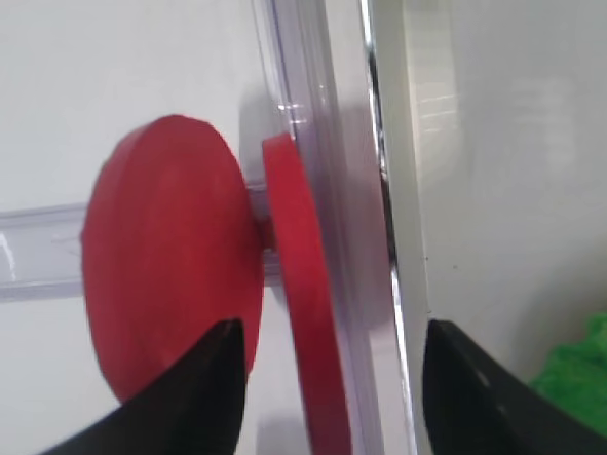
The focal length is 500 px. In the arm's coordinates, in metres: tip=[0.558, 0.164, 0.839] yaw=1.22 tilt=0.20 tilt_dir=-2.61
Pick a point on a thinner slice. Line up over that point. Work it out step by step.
Thinner slice: pixel (303, 308)
Where the gripper would land: (334, 340)
Gap right in the image ~ -0.003 m
Gap up in the image ~ 0.018 m
Image right, in the arm's axes = (cos(yaw), sin(yaw)) = (cos(1.22), sin(1.22)) = (0.344, 0.939)
Image up, in the arm's axes = (-sin(yaw), cos(yaw)) = (-0.939, 0.344)
Move = gap right * image right + gap up * image up = -0.003 * (0.344, 0.939) + 0.018 * (-0.939, 0.344) = (-0.018, 0.003) m
New position = tip + move = (0.558, 0.164) + (-0.018, 0.003) = (0.540, 0.167) m
Length of the move = sqrt((-0.018)**2 + 0.003**2) = 0.018 m
Already lined up (within 0.02 m)? 0.018 < 0.02, so yes
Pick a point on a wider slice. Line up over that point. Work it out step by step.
Wider slice: pixel (169, 277)
Where the gripper would land: (334, 340)
Gap right in the image ~ -0.036 m
Gap up in the image ~ 0.018 m
Image right, in the arm's axes = (cos(yaw), sin(yaw)) = (cos(1.22), sin(1.22)) = (0.344, 0.939)
Image up, in the arm's axes = (-sin(yaw), cos(yaw)) = (-0.939, 0.344)
Move = gap right * image right + gap up * image up = -0.036 * (0.344, 0.939) + 0.018 * (-0.939, 0.344) = (-0.029, -0.028) m
New position = tip + move = (0.558, 0.164) + (-0.029, -0.028) = (0.529, 0.136) m
Length of the move = sqrt((-0.029)**2 + (-0.028)**2) = 0.040 m
Already lined up (within 0.02 m)? 0.040 >= 0.02, so no
